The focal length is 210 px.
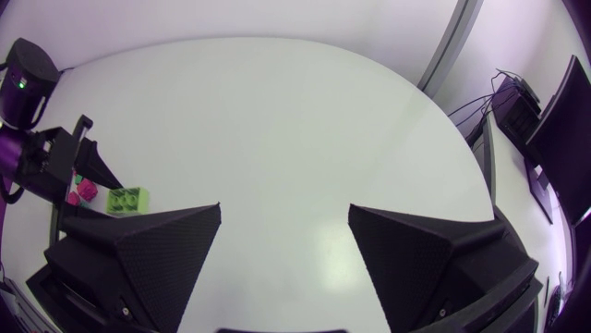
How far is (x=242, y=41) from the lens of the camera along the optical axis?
0.584 m

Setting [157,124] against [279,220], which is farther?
[157,124]

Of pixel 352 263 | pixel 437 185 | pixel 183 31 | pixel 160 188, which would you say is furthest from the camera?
pixel 183 31

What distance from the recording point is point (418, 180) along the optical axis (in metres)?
0.341

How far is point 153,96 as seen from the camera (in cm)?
40.0

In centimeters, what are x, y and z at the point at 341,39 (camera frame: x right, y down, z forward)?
(18.9, -41.2, 64.8)

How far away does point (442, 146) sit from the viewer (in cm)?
40.7

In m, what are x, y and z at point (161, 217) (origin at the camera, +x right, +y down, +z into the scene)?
(-0.048, 0.024, 0.068)

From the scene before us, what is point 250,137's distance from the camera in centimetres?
35.6

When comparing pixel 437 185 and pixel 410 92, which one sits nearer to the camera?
pixel 437 185

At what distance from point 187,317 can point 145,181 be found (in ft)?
0.711

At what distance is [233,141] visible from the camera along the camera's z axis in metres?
0.348

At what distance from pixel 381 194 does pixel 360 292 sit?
0.526 feet

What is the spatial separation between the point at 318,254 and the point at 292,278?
47 mm

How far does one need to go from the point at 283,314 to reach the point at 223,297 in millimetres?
78

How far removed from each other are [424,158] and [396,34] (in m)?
0.533

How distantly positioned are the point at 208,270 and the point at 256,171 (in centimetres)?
16.2

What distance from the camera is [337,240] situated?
0.268 metres

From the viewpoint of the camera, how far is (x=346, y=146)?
1.207 ft

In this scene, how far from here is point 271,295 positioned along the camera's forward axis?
8.55 inches

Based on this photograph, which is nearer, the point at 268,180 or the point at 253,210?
the point at 253,210

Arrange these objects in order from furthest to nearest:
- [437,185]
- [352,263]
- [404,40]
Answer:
[404,40] → [437,185] → [352,263]

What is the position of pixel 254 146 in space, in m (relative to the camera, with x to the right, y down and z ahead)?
(-0.055, -0.015, 0.346)
